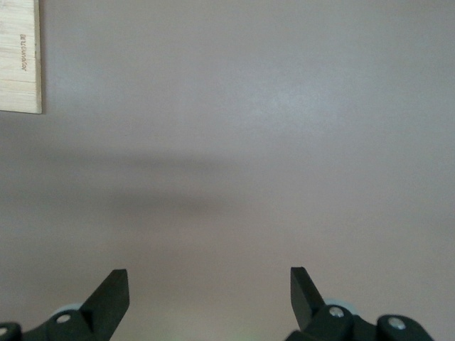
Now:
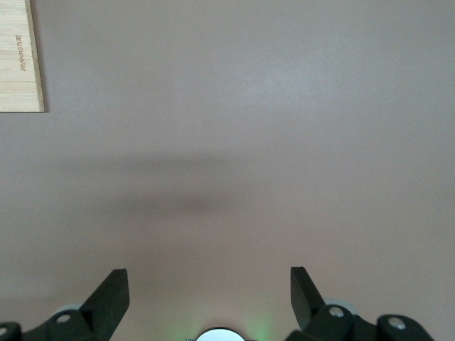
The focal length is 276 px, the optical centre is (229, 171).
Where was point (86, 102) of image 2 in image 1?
[85, 108]
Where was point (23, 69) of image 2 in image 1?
[24, 68]
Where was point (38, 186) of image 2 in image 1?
[26, 188]
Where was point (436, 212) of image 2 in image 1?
[432, 250]
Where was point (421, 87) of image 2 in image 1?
[426, 123]
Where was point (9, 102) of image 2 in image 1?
[6, 101]
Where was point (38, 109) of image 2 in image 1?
[36, 110]
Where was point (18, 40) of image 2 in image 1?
[22, 40]
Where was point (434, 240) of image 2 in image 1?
[429, 278]
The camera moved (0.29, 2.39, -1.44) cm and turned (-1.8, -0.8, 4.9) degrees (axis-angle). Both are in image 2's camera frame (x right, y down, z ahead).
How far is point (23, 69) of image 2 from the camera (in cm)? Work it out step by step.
In image 1: (24, 68)
Lens distortion: small
Without the rotation = (24, 68) rotated by (1.8, 0.8, -4.9) degrees = (19, 77)
Disparity in y = 77 − 69 = 8 px, too small to triangulate
Depth by eye ≈ 58.0 cm
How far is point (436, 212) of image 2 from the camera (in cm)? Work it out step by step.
In image 1: (432, 250)
Lens distortion: small
Without the rotation = (432, 250) rotated by (1.8, 0.8, -4.9) degrees = (442, 224)
Disparity in y = 224 − 212 = 12 px
Pixels from centre = 224 − 171 = 53 px
Depth = (focal length × move down − pixels from centre × move ahead) ÷ disparity = (276 × 2.39 − 53 × (-1.44)) ÷ 12 = (659.64 − (-76.32)) ÷ 12 = 735.96 ÷ 12 = 61.3 cm
